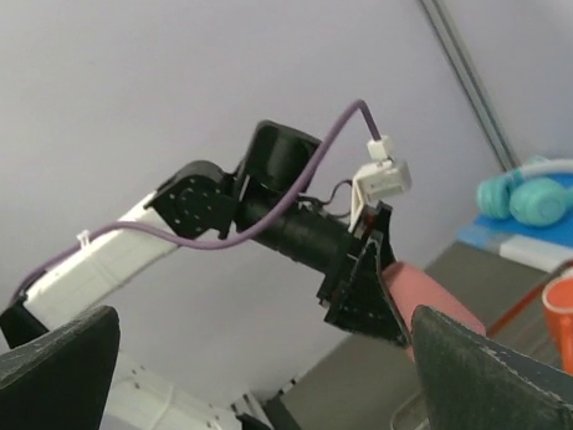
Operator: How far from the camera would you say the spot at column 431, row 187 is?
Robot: 40.3 in
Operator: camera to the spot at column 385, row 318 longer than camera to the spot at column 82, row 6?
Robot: no
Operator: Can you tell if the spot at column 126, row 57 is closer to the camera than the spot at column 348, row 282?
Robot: no
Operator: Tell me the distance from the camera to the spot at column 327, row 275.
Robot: 18.5 in
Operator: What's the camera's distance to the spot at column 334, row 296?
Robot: 17.9 in
